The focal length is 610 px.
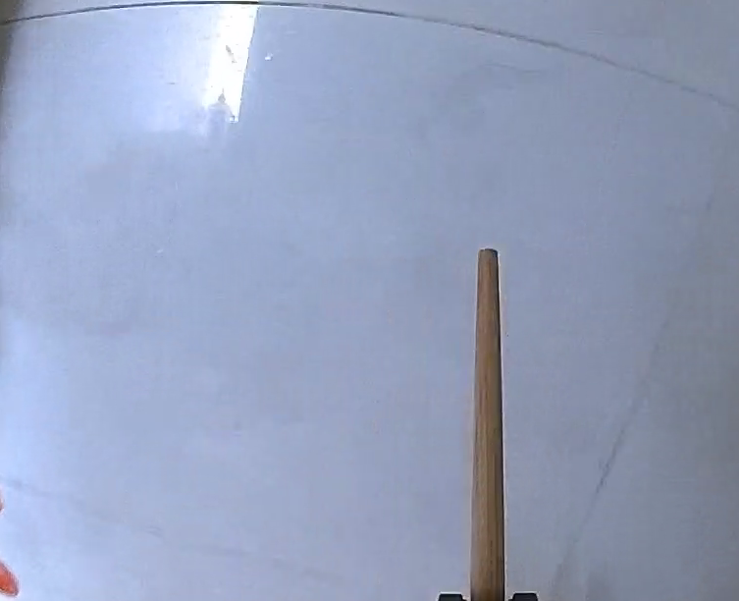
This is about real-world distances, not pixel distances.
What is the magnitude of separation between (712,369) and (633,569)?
129 mm

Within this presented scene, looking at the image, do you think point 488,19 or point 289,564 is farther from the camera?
point 289,564

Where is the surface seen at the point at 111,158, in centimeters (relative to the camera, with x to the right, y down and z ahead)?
(-13.2, -7.8, 28.3)

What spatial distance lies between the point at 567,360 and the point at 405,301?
0.265 ft

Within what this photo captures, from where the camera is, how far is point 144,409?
315 millimetres

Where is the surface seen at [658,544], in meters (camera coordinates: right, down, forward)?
(0.162, 0.134, 0.291)

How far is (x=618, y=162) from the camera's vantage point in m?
0.246

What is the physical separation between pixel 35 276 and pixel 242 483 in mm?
169

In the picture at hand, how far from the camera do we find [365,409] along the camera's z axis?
0.958ft

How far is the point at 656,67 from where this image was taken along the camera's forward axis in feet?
0.752

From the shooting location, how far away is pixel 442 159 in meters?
0.260

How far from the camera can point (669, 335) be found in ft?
0.858

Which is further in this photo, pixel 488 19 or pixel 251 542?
pixel 251 542

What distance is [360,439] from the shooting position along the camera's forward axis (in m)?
0.297

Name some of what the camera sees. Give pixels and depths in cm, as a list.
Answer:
- white wall [477, 131]: 25.5 cm

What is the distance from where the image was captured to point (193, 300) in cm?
29.4

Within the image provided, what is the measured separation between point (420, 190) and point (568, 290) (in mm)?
80

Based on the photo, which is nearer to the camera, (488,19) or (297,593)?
(488,19)
